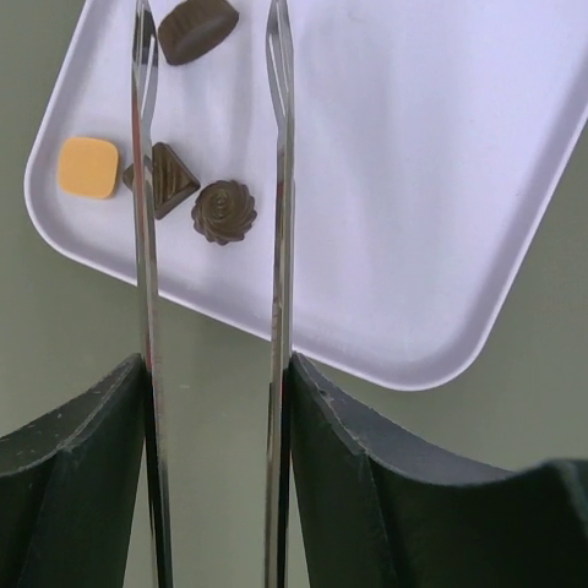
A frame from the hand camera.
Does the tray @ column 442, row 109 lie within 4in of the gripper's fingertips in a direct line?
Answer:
no
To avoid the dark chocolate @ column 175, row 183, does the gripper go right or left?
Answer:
right
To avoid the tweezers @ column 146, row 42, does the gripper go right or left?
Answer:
right
